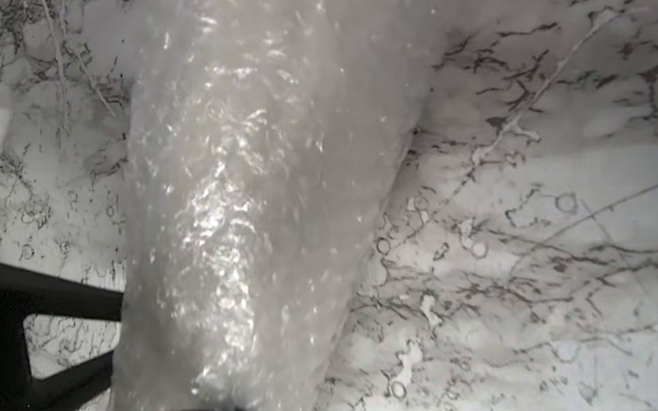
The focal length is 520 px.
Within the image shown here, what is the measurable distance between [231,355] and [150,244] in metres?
0.04

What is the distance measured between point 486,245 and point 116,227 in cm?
18.7

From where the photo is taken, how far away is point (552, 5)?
16.0cm

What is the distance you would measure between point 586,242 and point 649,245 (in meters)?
0.01

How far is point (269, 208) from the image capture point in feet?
0.47

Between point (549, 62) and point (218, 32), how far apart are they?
10.0 cm

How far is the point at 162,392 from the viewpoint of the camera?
0.16m

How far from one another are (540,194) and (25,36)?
0.981 feet

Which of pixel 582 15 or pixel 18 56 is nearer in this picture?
pixel 582 15

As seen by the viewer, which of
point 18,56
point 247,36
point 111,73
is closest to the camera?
point 247,36

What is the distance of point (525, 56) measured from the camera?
16.5 centimetres

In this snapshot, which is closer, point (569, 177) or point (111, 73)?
point (569, 177)

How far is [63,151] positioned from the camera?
0.938 feet

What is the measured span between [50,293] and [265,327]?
0.282ft

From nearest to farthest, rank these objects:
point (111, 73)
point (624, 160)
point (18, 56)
point (624, 160) → point (111, 73) → point (18, 56)

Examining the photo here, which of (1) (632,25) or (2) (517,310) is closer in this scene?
(1) (632,25)

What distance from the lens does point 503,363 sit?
0.18 m

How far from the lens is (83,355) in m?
0.28

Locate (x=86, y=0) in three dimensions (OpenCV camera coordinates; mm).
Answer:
(-134, -106, 268)

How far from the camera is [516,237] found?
0.561 feet

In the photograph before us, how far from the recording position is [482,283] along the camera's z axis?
6.98 inches

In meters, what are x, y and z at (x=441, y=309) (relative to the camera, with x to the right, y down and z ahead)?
(0.037, 0.032, 0.185)

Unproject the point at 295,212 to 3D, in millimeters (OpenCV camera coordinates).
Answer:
(-10, 1, 148)
